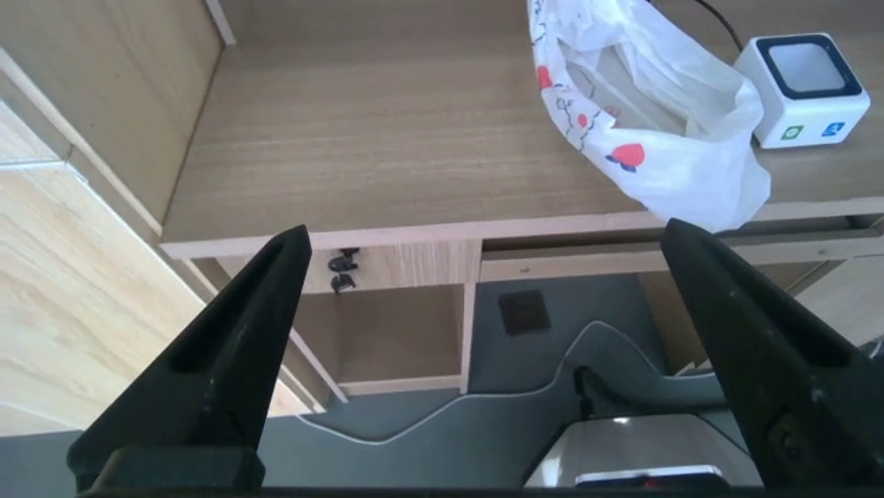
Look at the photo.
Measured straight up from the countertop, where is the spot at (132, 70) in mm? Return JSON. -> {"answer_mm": 97}
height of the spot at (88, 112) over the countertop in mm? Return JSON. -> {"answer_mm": 117}
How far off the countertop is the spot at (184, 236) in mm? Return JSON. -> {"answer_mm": 0}
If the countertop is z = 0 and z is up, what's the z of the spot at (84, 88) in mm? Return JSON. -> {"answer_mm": 128}
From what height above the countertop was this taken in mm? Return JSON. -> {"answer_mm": 360}
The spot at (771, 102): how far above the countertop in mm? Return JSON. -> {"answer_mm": 48}
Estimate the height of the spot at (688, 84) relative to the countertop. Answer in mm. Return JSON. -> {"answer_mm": 22}
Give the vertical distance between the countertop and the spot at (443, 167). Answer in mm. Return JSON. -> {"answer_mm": 0}
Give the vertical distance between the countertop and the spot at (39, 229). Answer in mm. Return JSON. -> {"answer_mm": 27}
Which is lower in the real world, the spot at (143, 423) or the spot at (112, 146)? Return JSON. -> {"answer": "spot at (112, 146)"}
